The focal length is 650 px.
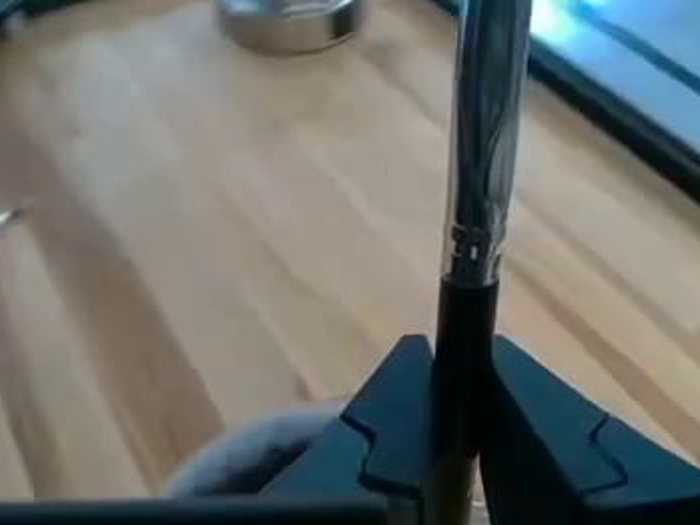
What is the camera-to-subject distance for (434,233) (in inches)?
15.79

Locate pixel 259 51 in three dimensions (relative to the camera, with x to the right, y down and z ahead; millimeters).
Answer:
(-71, -170, 526)

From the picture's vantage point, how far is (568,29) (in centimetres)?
216.7

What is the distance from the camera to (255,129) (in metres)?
0.47

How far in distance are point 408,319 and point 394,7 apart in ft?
1.08

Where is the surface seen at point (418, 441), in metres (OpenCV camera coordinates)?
(0.007, 0.019, 0.069)

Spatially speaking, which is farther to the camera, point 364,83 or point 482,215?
point 364,83

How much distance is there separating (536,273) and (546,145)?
11.7cm

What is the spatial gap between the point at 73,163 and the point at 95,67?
111mm

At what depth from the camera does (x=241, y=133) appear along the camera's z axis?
0.46m

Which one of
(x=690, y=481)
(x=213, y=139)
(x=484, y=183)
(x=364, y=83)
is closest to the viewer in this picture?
(x=690, y=481)

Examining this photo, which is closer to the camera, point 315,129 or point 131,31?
point 315,129

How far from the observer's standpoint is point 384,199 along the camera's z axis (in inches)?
16.58

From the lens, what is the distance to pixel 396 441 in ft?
0.23

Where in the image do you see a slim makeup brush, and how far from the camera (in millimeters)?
(484, 127), 79 millimeters

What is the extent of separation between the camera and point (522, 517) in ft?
0.24

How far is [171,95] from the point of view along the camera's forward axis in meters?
0.49

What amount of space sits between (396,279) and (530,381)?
0.966ft
